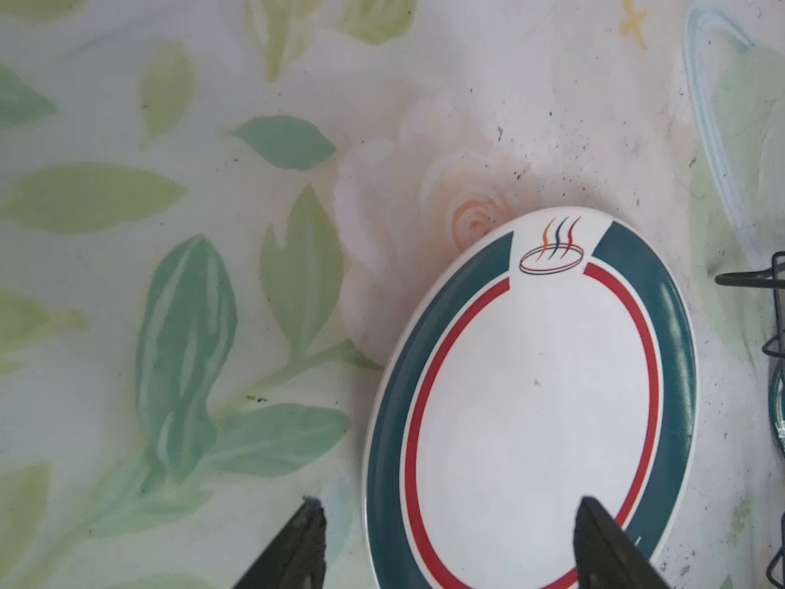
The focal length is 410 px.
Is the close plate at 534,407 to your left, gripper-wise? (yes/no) No.
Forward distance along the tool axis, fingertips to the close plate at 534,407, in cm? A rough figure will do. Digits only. 8
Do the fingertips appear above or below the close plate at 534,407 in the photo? Below.
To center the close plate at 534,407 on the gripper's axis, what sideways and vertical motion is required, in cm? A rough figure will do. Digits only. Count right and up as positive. (4, -4)
